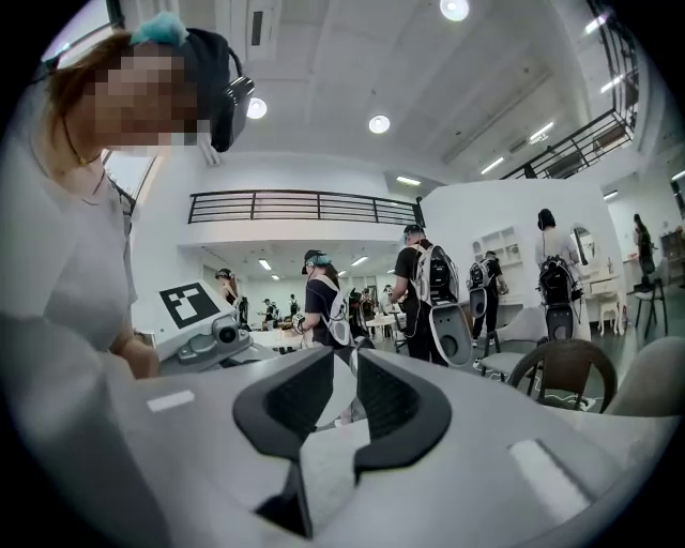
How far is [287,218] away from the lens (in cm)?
335.4

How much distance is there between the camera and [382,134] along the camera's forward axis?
13.736ft

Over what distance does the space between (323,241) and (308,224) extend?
0.515 metres

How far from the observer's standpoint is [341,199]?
3930 millimetres

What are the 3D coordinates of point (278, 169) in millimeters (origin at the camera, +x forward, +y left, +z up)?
(3592, 1750, 2572)

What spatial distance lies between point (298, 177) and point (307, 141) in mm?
1293

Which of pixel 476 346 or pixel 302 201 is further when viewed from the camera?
pixel 302 201

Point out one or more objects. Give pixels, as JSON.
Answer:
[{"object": "lid", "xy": [335, 398]}]

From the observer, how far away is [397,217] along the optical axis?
444.4 centimetres

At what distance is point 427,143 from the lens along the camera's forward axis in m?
4.470

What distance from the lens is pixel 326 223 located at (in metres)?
3.490

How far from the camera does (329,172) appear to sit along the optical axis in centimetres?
399.0

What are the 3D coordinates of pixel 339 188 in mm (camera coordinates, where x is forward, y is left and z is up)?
(3982, 186, 2121)

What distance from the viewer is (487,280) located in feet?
6.823

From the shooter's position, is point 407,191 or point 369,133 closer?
point 369,133

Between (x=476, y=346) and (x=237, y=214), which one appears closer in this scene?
(x=476, y=346)

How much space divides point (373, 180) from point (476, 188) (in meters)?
2.774

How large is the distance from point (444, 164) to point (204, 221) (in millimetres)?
8136
